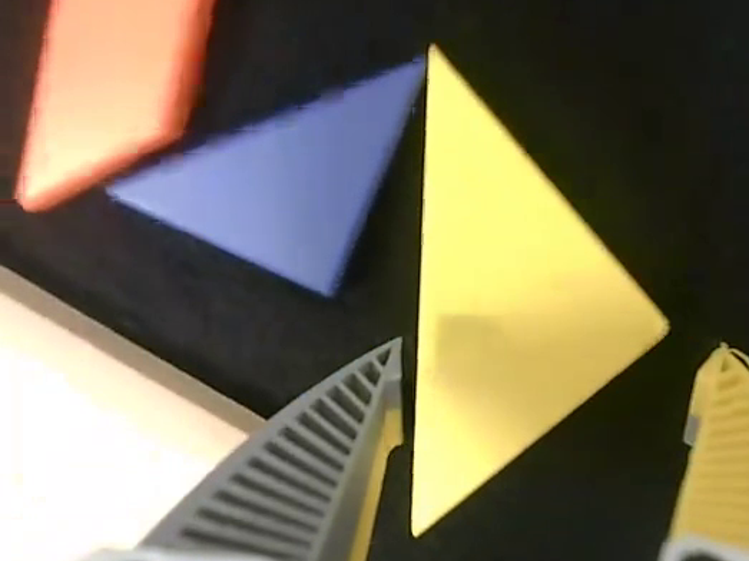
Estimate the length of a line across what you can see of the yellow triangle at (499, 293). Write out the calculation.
Actual size: about 4.6 cm
Opposite edges: (419, 291), (648, 299)
Size in pixels = sqrt((648 - 419)^2 + (299 - 291)^2) = 229 px
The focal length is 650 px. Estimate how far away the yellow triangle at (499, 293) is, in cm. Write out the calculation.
Distance = focal length * actual size / size in pixels = 650 * 4.6 / 229 = 13.1 cm
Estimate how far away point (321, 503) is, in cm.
8.6
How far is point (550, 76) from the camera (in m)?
0.13
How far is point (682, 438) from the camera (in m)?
0.14
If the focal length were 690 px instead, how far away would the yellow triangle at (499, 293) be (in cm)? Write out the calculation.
Distance = focal length * actual size / size in pixels = 690 * 4.6 / 229 = 13.9 cm
